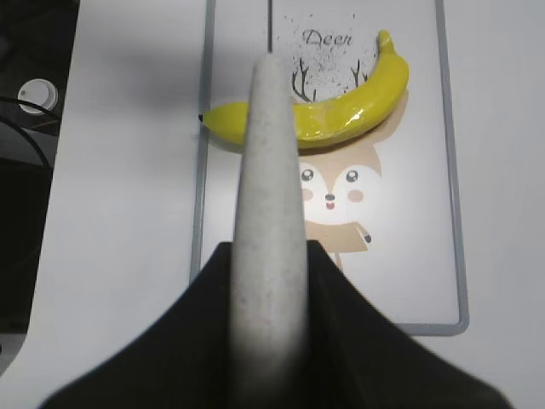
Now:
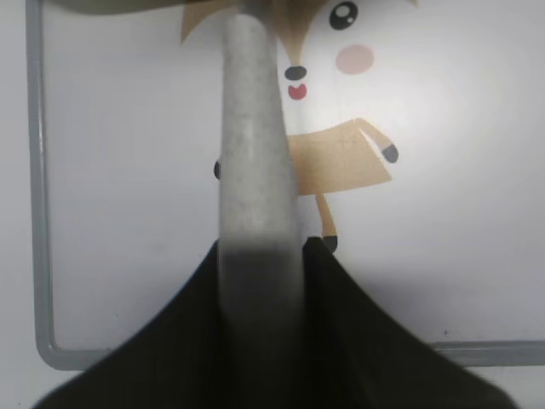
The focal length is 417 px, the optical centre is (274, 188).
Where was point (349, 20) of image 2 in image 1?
[354, 178]
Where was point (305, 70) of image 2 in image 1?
[334, 196]
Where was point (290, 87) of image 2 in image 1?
[327, 203]
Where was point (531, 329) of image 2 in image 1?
[419, 318]
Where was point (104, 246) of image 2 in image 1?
hidden
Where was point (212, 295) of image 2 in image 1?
on the gripper
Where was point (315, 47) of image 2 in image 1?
[339, 187]
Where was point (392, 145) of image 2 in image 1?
[368, 235]
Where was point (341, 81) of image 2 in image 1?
[349, 204]
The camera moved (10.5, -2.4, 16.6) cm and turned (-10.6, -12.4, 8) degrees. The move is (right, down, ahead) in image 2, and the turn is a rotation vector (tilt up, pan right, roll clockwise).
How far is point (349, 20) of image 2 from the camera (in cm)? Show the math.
Match in image 1: (354, 178)
Lens distortion: small
With the camera's turn undone = (354, 178) rotated by (10.6, 12.4, -8) degrees = (448, 77)
Shift in x = 448 − 349 = 99 px
Pixels from centre = 448 − 274 = 174 px
Depth = (focal length × move right − pixels from centre × move ahead) ÷ shift = (417 × 10.5 − 174 × 16.6) ÷ 99 = (4378.5 − 2888.4) ÷ 99 = 1490.1 ÷ 99 = 15.1 cm
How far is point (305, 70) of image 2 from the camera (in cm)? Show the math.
Match in image 1: (334, 196)
Lens distortion: small
With the camera's turn undone = (334, 196) rotated by (10.6, 12.4, -8) degrees = (427, 101)
Shift in x = 427 − 305 = 122 px
Pixels from centre = 427 − 274 = 153 px
Depth = (focal length × move right − pixels from centre × move ahead) ÷ shift = (417 × 10.5 − 153 × 16.6) ÷ 122 = (4378.5 − 2539.8) ÷ 122 = 1838.7 ÷ 122 = 15.1 cm
